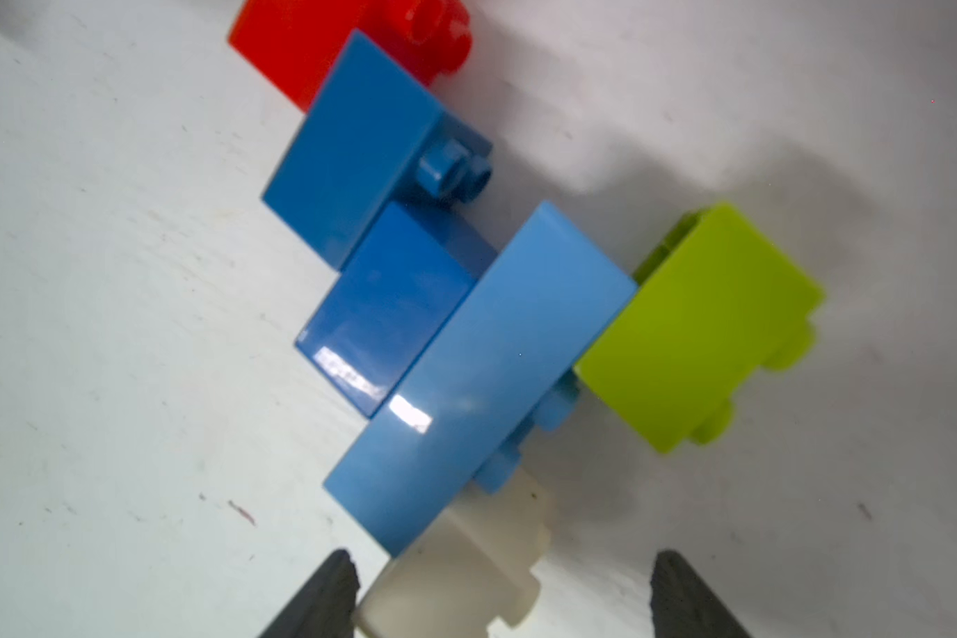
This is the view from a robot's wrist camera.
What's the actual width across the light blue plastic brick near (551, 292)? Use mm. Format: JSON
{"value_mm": 20}
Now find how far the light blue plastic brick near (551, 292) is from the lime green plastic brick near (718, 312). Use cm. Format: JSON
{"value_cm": 2.6}
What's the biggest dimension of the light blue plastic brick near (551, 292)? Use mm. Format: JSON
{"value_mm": 65}
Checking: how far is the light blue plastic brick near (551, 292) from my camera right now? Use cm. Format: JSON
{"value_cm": 7.5}
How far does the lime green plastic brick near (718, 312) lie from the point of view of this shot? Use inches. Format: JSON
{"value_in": 2.8}
